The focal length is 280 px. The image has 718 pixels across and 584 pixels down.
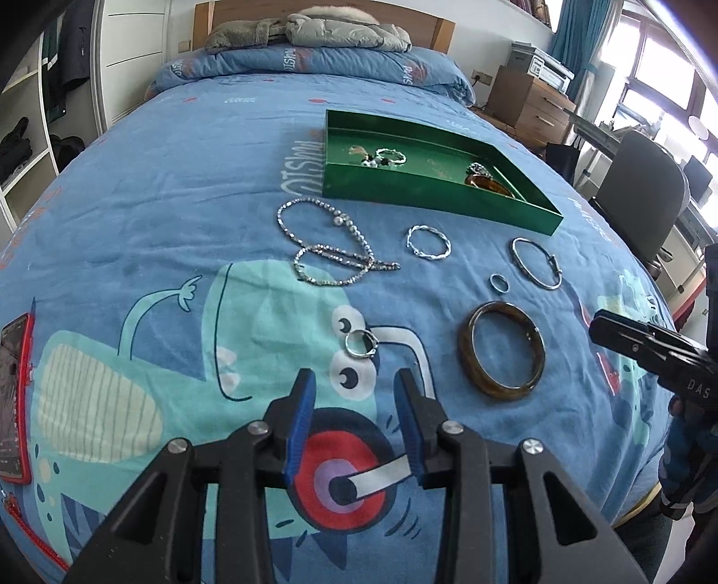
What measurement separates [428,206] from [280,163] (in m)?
0.17

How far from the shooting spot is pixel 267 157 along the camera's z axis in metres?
0.28

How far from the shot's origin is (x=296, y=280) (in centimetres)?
18.2

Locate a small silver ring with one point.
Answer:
(361, 343)

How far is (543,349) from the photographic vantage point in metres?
0.17

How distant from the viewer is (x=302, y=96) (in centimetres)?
51.4

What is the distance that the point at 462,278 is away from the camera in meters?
0.21

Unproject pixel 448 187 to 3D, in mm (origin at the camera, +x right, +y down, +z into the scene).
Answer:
(89, -111, 238)

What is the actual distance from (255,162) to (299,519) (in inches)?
12.67

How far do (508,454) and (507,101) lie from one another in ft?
6.93

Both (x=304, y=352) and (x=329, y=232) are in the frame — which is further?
(x=329, y=232)

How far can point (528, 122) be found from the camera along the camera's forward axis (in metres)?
1.25

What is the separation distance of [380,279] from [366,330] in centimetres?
4.5

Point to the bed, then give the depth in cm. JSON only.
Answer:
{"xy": [134, 203], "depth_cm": 20.7}

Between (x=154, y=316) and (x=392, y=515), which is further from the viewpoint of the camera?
(x=154, y=316)

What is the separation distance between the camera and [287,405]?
9.0cm

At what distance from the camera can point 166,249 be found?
0.588 ft

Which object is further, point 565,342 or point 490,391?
point 565,342

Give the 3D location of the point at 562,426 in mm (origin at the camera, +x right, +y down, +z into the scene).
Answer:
(153, 92, 146)
